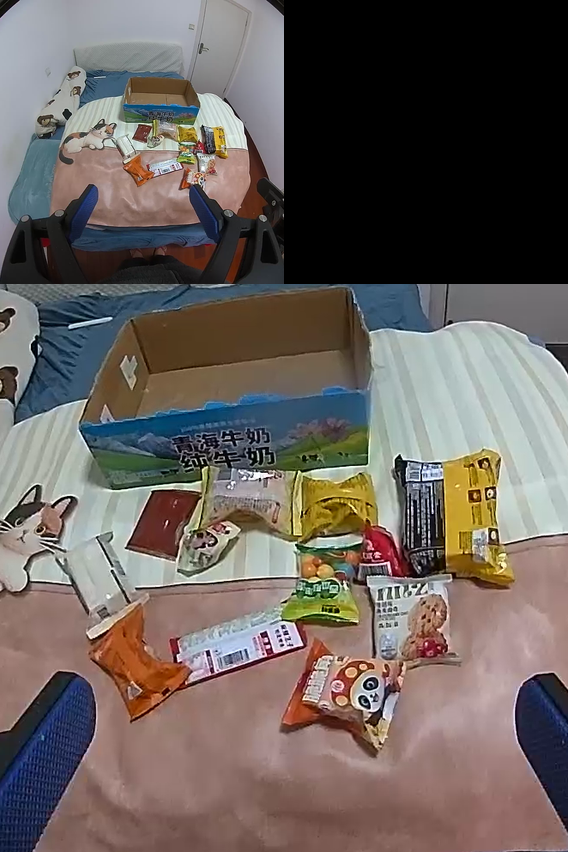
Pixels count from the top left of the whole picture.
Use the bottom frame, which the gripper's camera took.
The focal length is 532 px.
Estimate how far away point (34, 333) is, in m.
1.504
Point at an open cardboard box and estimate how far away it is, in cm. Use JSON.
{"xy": [238, 430], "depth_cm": 56.5}
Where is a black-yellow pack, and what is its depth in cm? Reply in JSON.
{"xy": [453, 512], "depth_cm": 53.0}
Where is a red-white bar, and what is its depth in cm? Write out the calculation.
Location: (238, 644)
Endpoints: (180, 662), (295, 624)
Span in pixels = sqrt((295 - 180)^2 + (662 - 624)^2) = 121 px
Physical span: about 12.3 cm
Distance = focal length * physical span / span in pixels = 532 * 12.3 / 121 = 54.1 cm
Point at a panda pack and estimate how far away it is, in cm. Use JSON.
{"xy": [346, 692], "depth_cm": 44.5}
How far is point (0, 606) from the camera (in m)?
0.551
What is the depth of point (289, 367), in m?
0.746
